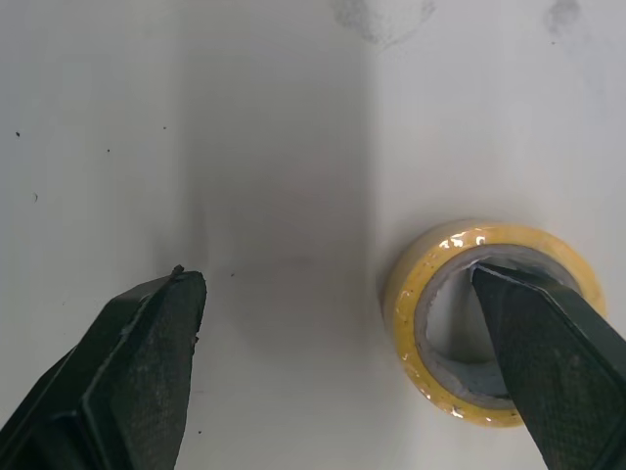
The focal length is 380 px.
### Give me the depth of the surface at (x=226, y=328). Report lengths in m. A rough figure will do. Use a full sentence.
The surface at (x=226, y=328) sits 0.10 m from the camera.

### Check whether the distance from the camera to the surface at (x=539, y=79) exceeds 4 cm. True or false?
true

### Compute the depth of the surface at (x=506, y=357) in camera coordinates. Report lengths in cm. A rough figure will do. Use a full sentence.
The camera is separated from the surface at (x=506, y=357) by 8 cm.

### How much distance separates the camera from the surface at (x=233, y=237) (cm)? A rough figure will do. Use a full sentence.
The estimated depth of the surface at (x=233, y=237) from the camera is 10 cm.

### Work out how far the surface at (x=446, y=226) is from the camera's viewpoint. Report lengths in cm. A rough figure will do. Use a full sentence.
In this image, the depth of the surface at (x=446, y=226) is roughly 10 cm.

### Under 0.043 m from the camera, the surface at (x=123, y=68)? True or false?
false

